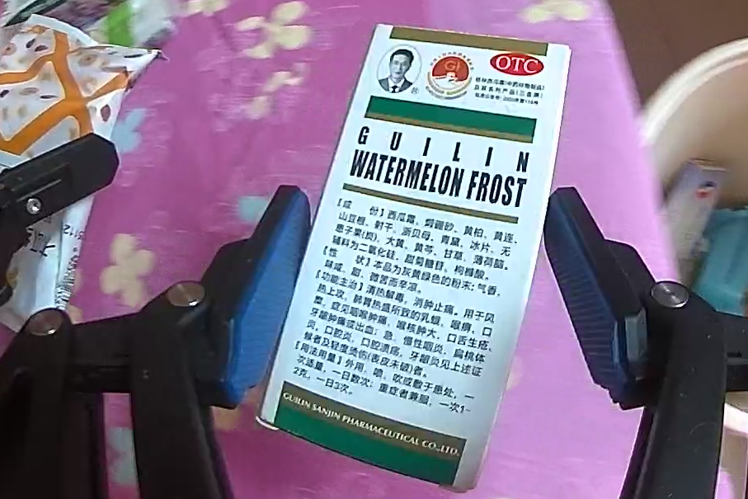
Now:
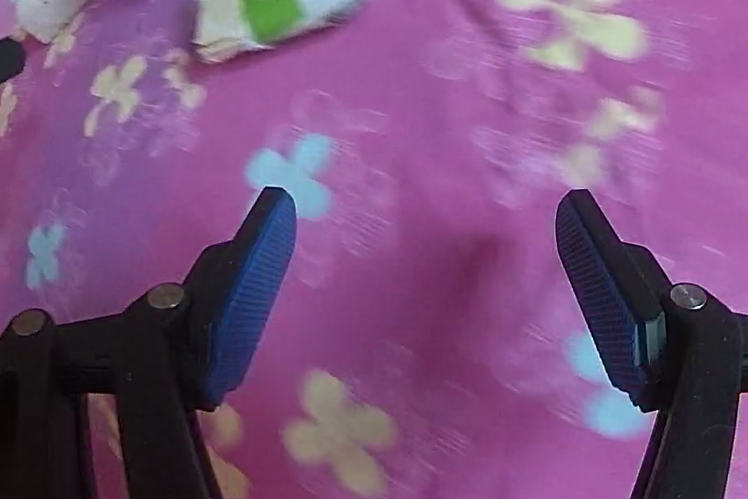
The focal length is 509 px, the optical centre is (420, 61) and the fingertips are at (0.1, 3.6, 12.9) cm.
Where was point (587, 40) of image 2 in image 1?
[277, 41]
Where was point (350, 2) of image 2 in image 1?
[158, 33]
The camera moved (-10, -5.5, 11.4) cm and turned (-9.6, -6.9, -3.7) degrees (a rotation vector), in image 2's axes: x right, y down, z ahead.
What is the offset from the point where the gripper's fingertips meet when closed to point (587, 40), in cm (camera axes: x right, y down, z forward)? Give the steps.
In image 1: (277, 41)
Lens distortion: small
Corrected for the turn = (277, 41) rotated by (9.6, 6.9, 3.7) degrees = (343, -51)
Parallax in x = 343 - 587 = -244 px
Pixels from centre = 343 - 420 = -77 px
Depth = (focal length * move right - pixels from centre * move ahead) / parallax = (509 * (-10) - (-77) * 11.4) / (-244) = (-5090 - (-877.8)) / (-244) = -4212.2 / (-244) = 17.3 cm
Right of the camera ≈ 5.9 cm
Down from the camera ≈ -0.8 cm
Offset = (right, down, depth) - fingertips = (5.9, -0.8, 17.3) - (0.1, 3.6, 12.9) = (5.8, -4.4, 4.4) cm
Would closing now pinch that exact spot? no
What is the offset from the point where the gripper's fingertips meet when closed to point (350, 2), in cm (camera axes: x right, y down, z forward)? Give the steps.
In image 1: (158, 33)
Lens distortion: too large to triangulate
Depth by eye ≈ 18.4 cm
Right of the camera = (x - centre x) * depth / focal length = (350 - 420) * 18.4 / 509 = -2.5 cm
Down from the camera = (y - centre y) * depth / focal length = (2 - 61) * 18.4 / 509 = -2.1 cm
Offset = (right, down, depth) - fingertips = (-2.5, -2.1, 18.4) - (0.1, 3.6, 12.9) = (-2.6, -5.7, 5.5) cm
Would closing now pinch that exact spot? no
